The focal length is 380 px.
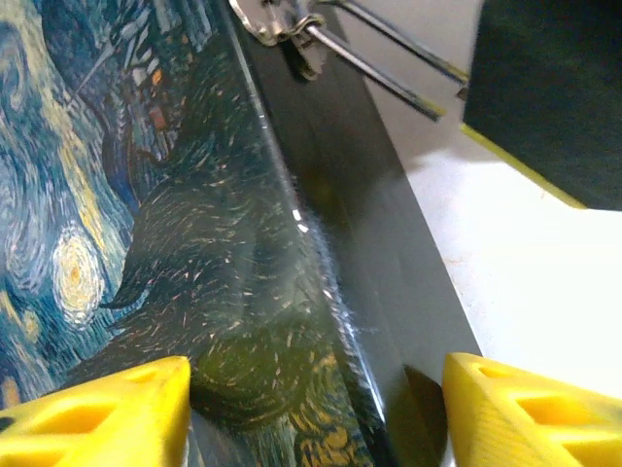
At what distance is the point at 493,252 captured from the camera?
13.3cm

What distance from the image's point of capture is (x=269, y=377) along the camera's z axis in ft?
0.30

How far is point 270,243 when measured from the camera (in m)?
0.09

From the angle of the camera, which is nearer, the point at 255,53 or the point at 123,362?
the point at 255,53

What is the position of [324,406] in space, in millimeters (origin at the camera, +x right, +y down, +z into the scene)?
(3, 38, 83)

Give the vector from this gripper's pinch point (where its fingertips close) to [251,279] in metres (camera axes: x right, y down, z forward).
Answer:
(-0.016, -0.023, 0.001)

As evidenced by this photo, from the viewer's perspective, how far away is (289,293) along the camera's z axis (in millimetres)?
88

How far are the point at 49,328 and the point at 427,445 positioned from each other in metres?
0.15

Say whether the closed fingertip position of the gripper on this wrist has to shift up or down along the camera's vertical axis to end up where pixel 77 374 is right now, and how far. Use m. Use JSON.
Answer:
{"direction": "down", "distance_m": 0.020}

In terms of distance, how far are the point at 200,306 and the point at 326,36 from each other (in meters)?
0.09

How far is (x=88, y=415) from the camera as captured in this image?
0.07 meters

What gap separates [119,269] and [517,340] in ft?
0.45

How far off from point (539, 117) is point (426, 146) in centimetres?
8.1

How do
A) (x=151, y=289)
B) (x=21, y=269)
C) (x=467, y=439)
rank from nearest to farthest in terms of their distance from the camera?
1. (x=467, y=439)
2. (x=151, y=289)
3. (x=21, y=269)

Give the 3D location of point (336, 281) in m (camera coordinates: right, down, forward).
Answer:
(0.005, 0.011, 0.083)

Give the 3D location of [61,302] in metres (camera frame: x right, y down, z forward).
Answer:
(-0.100, 0.028, 0.151)

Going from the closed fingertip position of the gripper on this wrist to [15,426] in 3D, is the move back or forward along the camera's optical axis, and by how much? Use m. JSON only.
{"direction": "back", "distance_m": 0.032}

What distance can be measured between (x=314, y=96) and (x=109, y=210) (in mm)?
80

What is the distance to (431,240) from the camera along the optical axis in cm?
14.3

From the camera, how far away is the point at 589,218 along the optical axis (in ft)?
0.39

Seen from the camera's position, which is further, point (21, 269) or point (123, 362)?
point (21, 269)

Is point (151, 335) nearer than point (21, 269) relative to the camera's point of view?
Yes

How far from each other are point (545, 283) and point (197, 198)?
0.11m

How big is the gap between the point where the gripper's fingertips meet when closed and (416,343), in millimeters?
26

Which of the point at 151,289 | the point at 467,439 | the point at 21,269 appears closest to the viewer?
the point at 467,439

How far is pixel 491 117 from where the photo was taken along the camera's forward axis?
0.07 metres

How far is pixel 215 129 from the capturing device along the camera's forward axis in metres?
0.10
